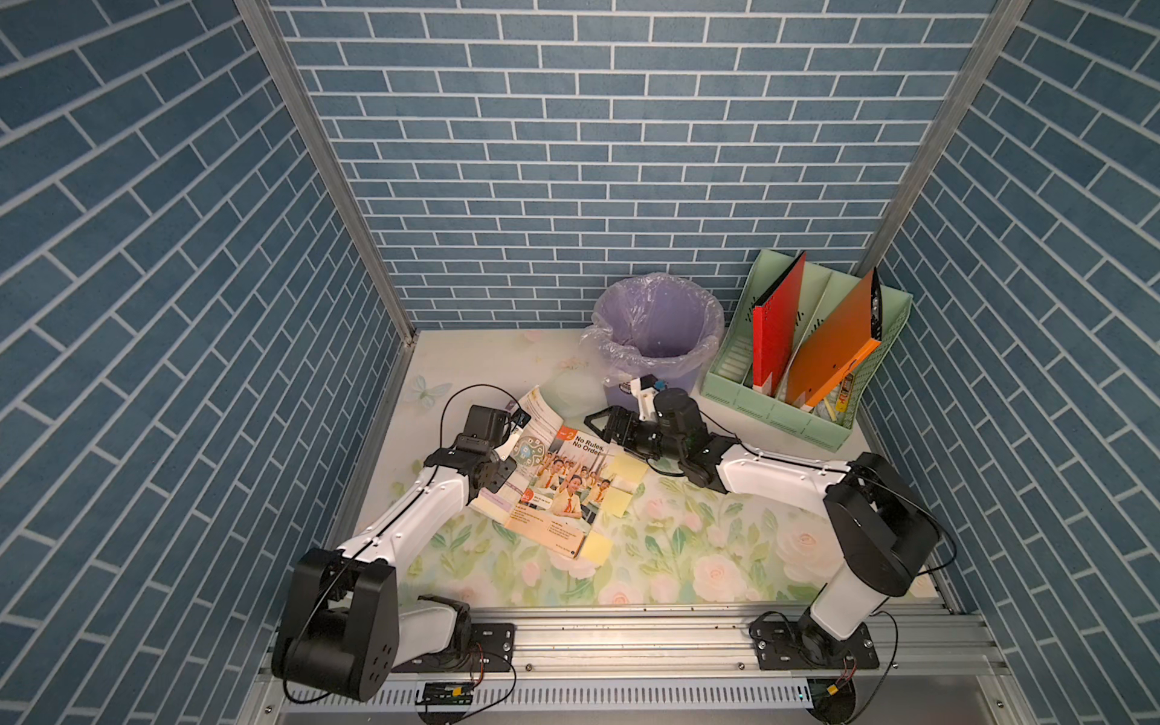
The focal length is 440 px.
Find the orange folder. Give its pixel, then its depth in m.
(850, 330), 0.795 m
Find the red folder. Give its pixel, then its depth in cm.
(776, 319), 90.8 cm
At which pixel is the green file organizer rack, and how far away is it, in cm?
(799, 347), 114.4 cm
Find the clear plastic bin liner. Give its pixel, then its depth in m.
(646, 324), 1.023 m
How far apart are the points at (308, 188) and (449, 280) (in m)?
0.350
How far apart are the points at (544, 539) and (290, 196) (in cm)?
79.2
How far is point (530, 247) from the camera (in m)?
1.063
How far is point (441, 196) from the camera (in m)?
0.963
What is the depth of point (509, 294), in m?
1.178
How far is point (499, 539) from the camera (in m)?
0.873
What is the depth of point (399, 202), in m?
0.973
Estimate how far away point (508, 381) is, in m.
1.113
